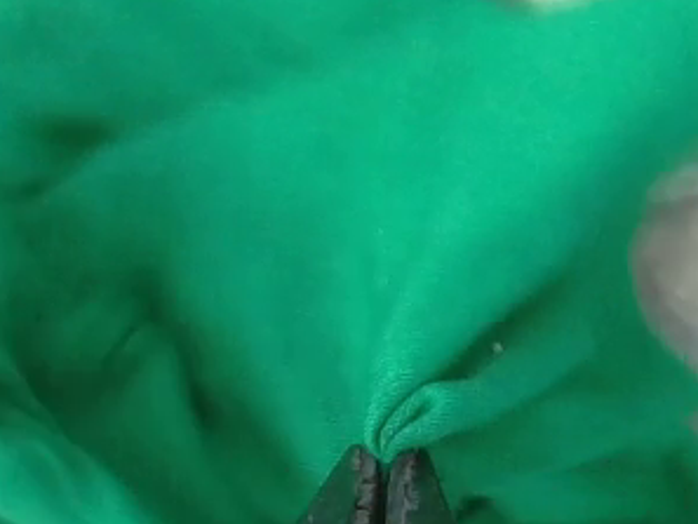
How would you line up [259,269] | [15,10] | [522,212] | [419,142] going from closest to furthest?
1. [522,212]
2. [419,142]
3. [259,269]
4. [15,10]

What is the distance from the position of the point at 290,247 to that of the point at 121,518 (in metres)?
0.073

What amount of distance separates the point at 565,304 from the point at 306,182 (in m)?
0.064

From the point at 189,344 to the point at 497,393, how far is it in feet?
0.287

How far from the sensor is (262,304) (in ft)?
0.713

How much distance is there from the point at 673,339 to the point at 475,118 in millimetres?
74

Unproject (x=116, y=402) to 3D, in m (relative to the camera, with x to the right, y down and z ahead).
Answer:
(-0.056, 0.034, 0.226)

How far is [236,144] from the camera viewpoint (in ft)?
0.717

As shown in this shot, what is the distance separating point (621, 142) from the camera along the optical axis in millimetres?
176

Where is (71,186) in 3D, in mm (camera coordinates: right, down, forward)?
(-67, -18, 234)

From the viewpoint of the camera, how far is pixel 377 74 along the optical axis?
205 mm

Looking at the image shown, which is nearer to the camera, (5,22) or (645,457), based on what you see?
(645,457)

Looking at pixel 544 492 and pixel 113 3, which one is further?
pixel 113 3

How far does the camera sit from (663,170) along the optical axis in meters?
0.197

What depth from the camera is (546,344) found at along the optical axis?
18.4cm

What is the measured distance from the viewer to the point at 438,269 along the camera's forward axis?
0.173 m

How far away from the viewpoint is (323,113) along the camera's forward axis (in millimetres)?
210

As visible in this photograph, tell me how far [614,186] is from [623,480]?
0.067 m

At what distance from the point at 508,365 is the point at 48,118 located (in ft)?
0.445

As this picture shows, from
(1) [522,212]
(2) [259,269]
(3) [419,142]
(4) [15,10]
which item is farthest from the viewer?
(4) [15,10]

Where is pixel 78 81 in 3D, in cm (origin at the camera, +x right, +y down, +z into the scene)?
(-6.6, -4.4, 23.8)

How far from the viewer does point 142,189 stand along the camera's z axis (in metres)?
0.227

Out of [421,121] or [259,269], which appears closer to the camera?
[421,121]
